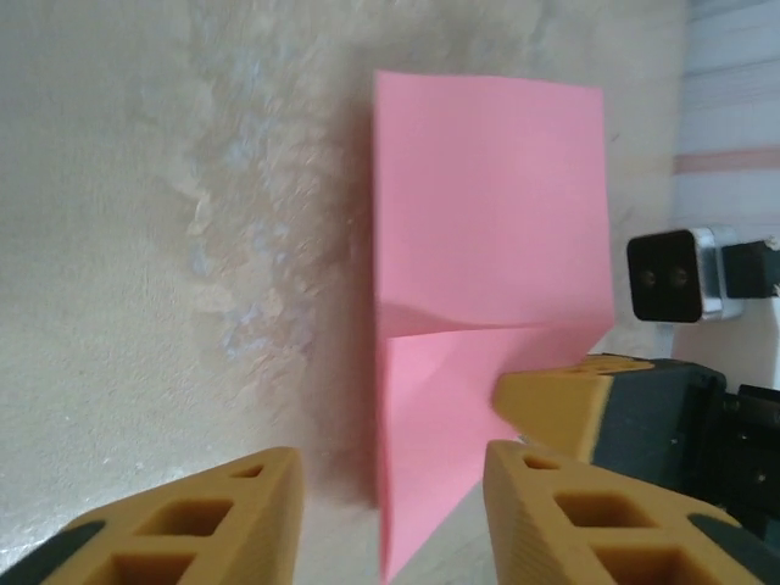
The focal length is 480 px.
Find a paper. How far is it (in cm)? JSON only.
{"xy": [494, 285], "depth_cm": 19.1}
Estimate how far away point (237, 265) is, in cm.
17.0
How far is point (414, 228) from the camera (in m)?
0.187
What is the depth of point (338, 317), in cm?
20.8
